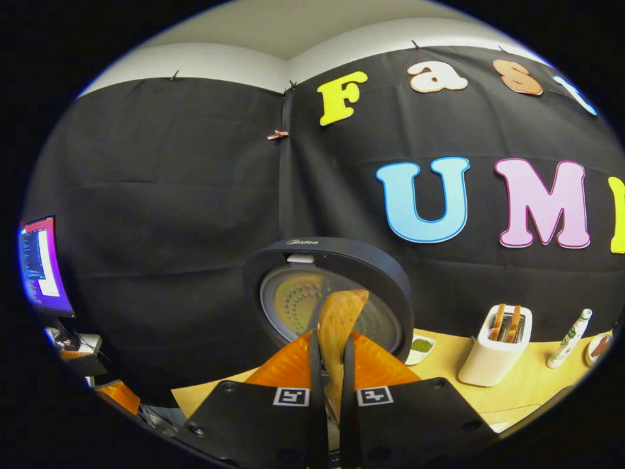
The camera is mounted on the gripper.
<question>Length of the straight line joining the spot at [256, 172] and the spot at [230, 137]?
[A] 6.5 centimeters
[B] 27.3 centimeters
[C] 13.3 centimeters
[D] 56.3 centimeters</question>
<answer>B</answer>
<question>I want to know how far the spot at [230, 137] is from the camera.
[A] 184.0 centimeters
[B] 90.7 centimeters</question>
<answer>B</answer>
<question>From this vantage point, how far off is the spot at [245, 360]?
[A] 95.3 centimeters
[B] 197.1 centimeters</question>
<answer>A</answer>
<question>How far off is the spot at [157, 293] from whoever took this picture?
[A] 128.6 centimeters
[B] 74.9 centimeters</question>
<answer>B</answer>
